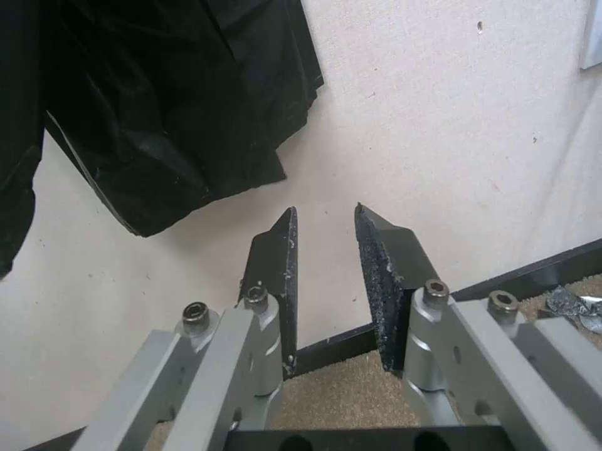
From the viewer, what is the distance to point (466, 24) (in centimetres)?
30.5

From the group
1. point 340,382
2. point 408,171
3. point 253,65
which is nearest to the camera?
point 253,65

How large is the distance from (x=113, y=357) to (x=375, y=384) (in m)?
0.484

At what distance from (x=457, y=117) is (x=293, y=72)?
20.4 cm

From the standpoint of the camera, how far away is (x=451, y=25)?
30.6 cm

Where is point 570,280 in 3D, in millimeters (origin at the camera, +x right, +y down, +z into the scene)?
(445, 70, 494)

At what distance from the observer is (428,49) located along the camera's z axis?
0.316 meters

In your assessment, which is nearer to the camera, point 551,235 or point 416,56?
point 416,56

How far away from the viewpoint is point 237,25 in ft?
0.829

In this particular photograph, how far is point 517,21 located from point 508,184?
0.538ft

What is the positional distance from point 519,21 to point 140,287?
553 mm

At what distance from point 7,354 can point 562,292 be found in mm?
961

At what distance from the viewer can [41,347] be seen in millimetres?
535

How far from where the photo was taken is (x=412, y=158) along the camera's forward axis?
381mm

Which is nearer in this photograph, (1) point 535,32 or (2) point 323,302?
(1) point 535,32

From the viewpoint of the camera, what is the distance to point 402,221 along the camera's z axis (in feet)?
1.410

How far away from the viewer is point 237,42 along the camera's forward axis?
0.844 feet

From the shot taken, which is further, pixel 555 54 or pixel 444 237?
pixel 444 237

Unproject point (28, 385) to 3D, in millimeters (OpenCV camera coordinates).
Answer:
(-536, 238, 590)

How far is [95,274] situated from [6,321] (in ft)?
0.629

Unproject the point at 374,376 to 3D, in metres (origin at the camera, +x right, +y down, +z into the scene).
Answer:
(0.130, 0.205, 0.542)

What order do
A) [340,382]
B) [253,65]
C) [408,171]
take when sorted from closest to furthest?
1. [253,65]
2. [408,171]
3. [340,382]

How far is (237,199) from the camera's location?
15.70 inches
